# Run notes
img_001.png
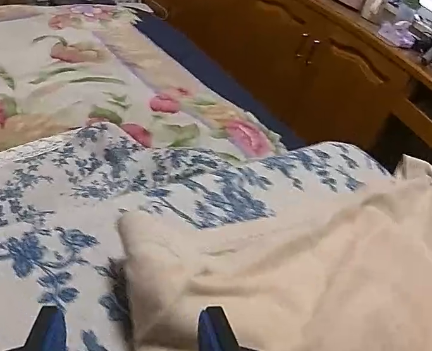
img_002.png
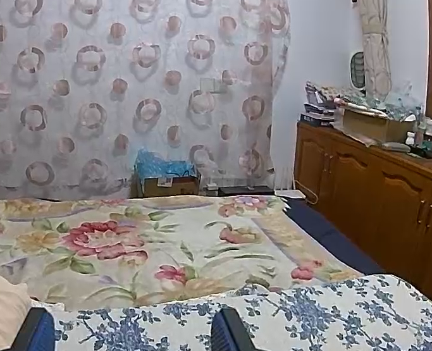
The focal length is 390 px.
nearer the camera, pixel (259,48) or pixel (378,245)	Pixel (378,245)
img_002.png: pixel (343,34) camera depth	241.6cm
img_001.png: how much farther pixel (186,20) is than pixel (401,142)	56.0cm
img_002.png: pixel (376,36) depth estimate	206.5cm
